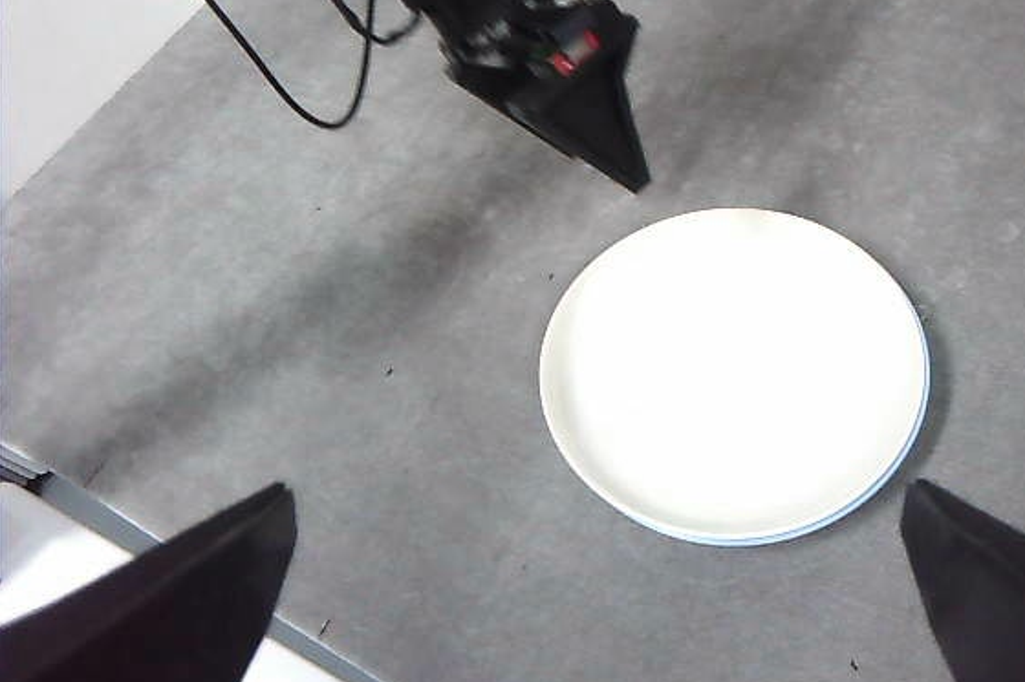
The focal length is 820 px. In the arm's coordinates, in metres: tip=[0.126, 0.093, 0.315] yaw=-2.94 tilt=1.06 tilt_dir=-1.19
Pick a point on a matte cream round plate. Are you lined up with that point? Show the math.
Matte cream round plate: pixel (736, 359)
Going straight down, the gripper lands: below the picture
Offset right in the picture ~ -0.007 m
Offset up in the picture ~ 0.212 m
Picture right, in the arm's axes = (cos(yaw), sin(yaw)) = (cos(-2.94), sin(-2.94)) = (-0.980, -0.200)
Picture up, in the arm's axes = (-sin(yaw), cos(yaw)) = (0.200, -0.980)
Move = offset right * picture right + offset up * picture up = -0.007 * (-0.980, -0.200) + 0.212 * (0.200, -0.980) = (0.049, -0.206) m
Target = tip + move = (0.126, 0.093) + (0.049, -0.206) = (0.175, -0.113) m
Length of the move = sqrt(0.049**2 + (-0.206)**2) = 0.212 m
Lined up (within 0.02 m)? 0.212 >= 0.02, so no
